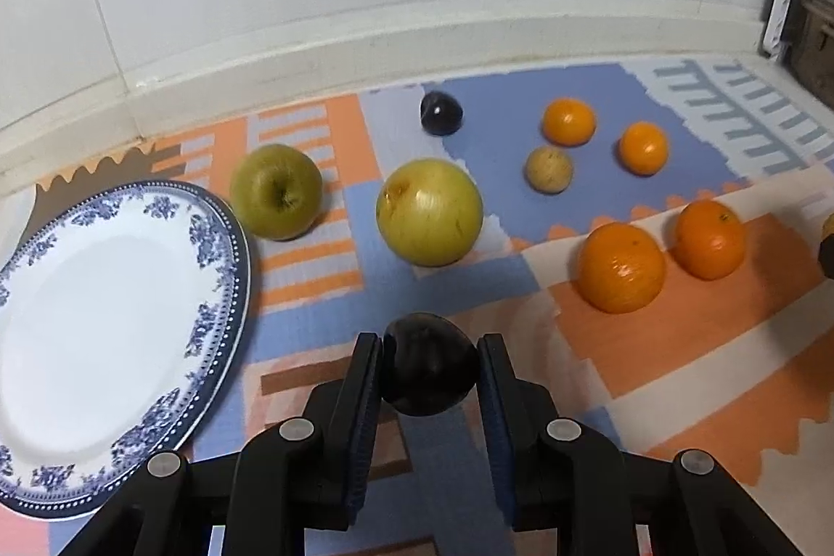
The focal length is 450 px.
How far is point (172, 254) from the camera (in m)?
0.218
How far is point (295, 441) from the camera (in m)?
0.073
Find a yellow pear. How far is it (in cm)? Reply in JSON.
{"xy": [427, 210], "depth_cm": 18.6}
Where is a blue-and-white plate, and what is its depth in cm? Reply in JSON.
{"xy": [93, 344], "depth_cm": 17.9}
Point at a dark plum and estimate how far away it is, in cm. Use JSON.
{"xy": [430, 363], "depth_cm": 10.6}
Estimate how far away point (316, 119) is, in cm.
30.9
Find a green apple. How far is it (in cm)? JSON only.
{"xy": [276, 192], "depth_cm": 20.6}
